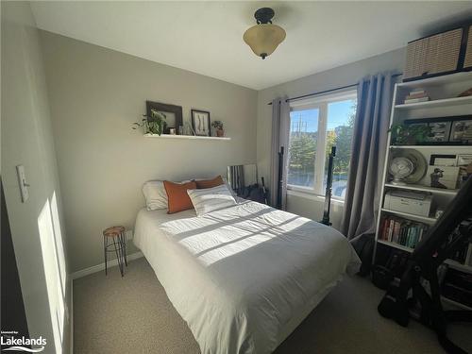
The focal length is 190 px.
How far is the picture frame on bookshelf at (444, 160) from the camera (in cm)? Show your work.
Edges: (429, 159), (456, 160)
Real size ≈ 26.3 cm
Size in pixels = sqrt((456 - 429)^2 + (160 - 159)^2) = 27 px
Depth = focal length * real size / size in pixels = 190 * 26.3 / 27 = 185.1 cm
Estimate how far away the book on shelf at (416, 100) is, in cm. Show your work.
Edges: (404, 102), (428, 99)
Real size ≈ 23.9 cm
Size in pixels = sqrt((428 - 404)^2 + (102 - 99)^2) = 24 px
Depth = focal length * real size / size in pixels = 190 * 23.9 / 24 = 189.2 cm
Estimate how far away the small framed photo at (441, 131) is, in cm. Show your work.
Edges: (428, 125), (451, 125)
Real size ≈ 21.4 cm
Size in pixels = 451 - 428 = 23 px
Depth = focal length * real size / size in pixels = 190 * 21.4 / 23 = 176.8 cm
